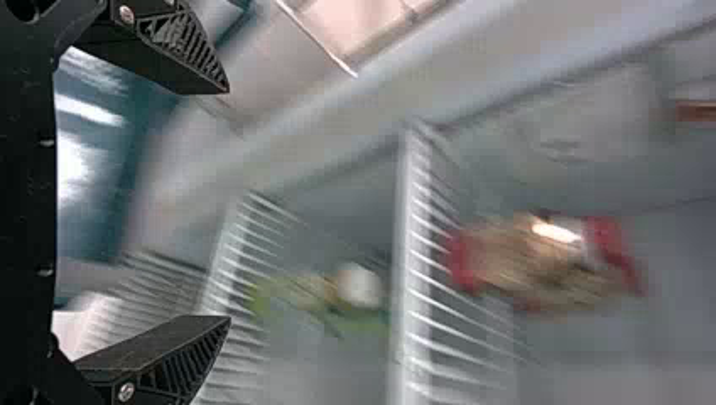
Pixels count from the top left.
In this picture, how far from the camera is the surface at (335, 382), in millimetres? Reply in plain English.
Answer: Measured from the camera, the surface at (335, 382) is 617 millimetres away.
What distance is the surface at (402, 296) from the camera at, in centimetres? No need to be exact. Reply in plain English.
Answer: The estimated depth of the surface at (402, 296) from the camera is 28 centimetres.
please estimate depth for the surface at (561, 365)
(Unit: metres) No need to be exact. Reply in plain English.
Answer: From where the picture was taken, the surface at (561, 365) is about 0.48 metres away.
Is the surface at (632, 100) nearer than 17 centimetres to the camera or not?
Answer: No.
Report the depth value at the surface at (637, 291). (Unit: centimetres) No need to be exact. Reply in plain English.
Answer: Looking through the camera, the surface at (637, 291) is about 35 centimetres away.
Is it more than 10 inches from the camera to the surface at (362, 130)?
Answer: Yes.
